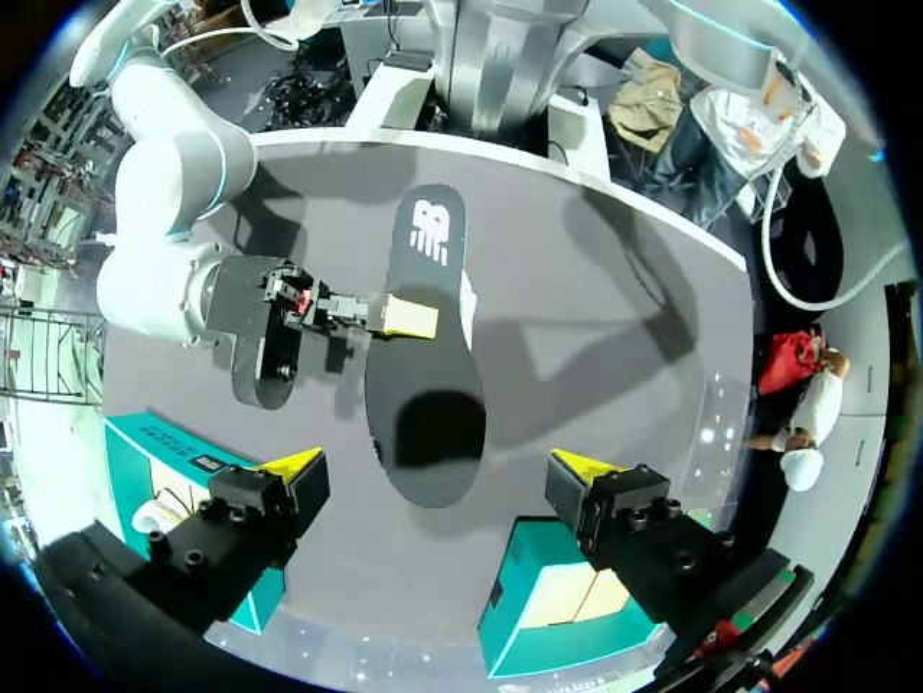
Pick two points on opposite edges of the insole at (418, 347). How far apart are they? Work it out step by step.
True size ≈ 7.6 cm
Edges: (367, 352), (470, 342)
Apparent size = √((470 - 367)² + (352 - 342)²) = 103 px
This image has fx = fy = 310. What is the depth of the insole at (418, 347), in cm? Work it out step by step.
Distance from the camera = focal length · true size / apparent size = 310 · 7.6 / 103 = 22.9 cm
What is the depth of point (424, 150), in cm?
48.1
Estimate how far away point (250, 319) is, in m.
0.18
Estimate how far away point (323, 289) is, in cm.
20.4
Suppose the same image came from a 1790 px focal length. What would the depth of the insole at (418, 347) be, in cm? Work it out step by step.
Distance from the camera = focal length · true size / apparent size = 1790 · 7.6 / 103 = 132.1 cm
